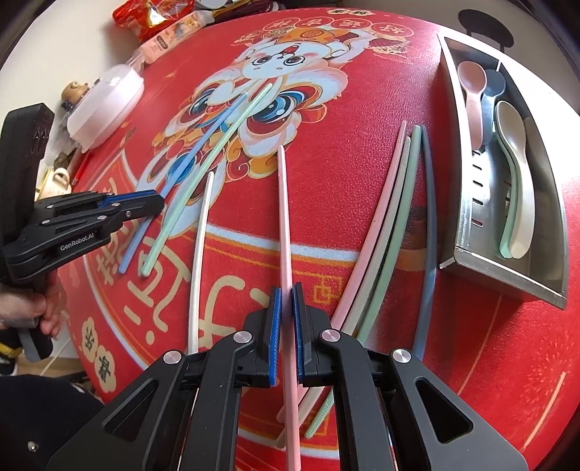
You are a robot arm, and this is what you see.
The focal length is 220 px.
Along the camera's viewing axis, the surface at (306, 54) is 8 inches out.
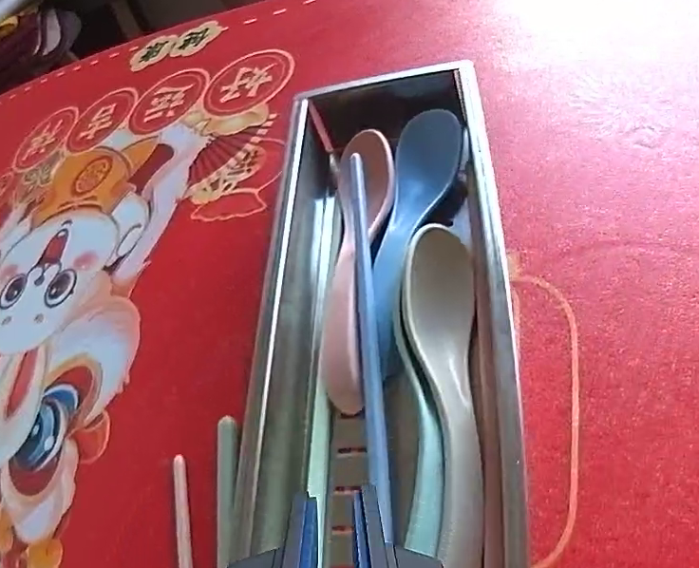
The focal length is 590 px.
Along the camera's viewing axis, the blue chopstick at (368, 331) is 9 inches out.
